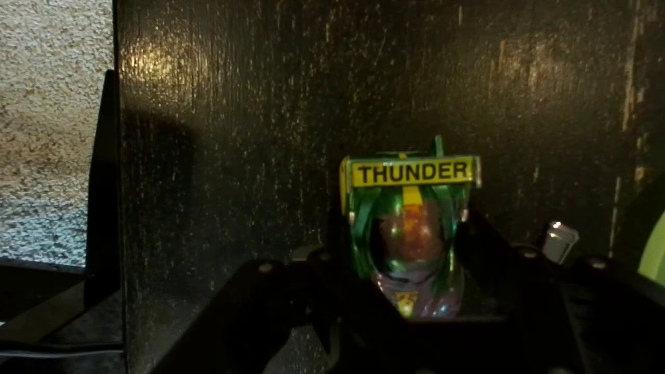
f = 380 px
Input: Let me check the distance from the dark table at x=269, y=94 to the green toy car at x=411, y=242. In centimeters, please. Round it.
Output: 10 cm.
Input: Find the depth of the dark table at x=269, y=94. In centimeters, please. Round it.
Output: 20 cm.
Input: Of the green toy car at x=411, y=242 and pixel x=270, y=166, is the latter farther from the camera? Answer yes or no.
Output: Yes.
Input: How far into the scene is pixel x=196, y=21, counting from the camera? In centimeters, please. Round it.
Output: 19 cm.
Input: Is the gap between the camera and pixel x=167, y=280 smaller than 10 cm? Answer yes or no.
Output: No.
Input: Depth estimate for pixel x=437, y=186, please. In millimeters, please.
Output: 162 mm.
